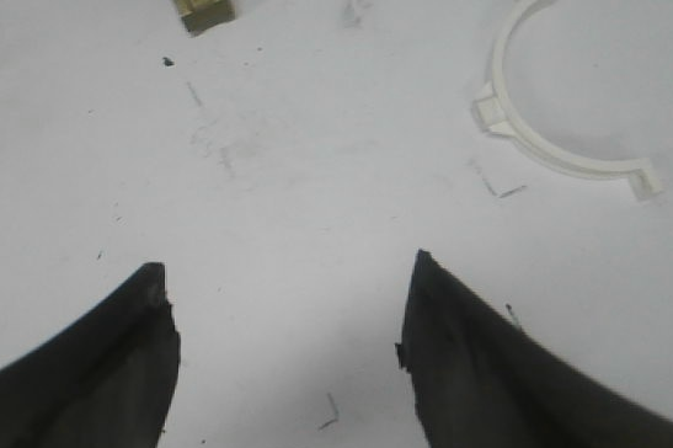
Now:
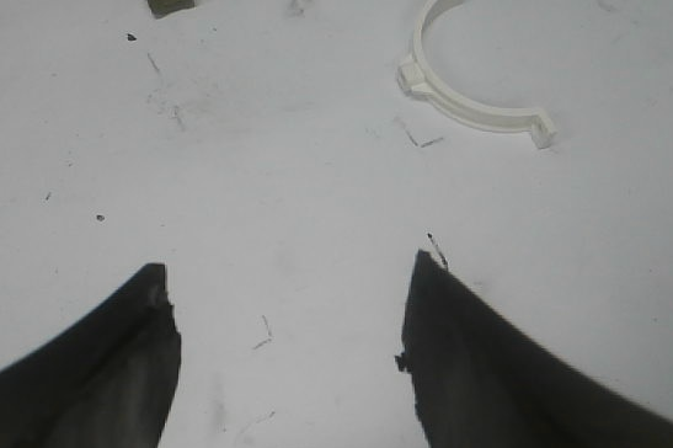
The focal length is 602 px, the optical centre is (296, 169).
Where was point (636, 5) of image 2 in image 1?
out of view
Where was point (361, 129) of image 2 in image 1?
[429, 176]
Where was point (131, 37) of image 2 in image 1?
[167, 61]
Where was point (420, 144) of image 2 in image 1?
[498, 194]
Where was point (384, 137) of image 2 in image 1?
[456, 185]
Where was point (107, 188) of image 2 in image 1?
[156, 251]
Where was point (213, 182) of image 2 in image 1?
[267, 243]
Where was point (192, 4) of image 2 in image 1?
[232, 16]
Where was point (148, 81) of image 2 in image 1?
[189, 119]
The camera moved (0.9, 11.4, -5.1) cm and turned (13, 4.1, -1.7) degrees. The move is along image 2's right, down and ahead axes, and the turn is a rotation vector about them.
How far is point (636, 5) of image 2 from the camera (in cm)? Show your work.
Match in image 1: out of view, so can't triangulate
Depth: about 44.9 cm
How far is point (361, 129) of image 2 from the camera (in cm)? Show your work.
Match in image 1: (429, 176)
Lens distortion: small
With the camera's turn undone = (429, 176) rotated by (-13, -4.1, 1.7) degrees = (385, 318)
Shift in y = 318 - 129 = 189 px
Pixels from centre = 318 - 169 = 149 px
Depth = (focal length * move down - pixels from centre * move ahead) / shift = (602 * 11.4 - 149 * (-5.1)) / 189 = (6862.8 - (-759.9)) / 189 = 7622.7 / 189 = 40.3 cm
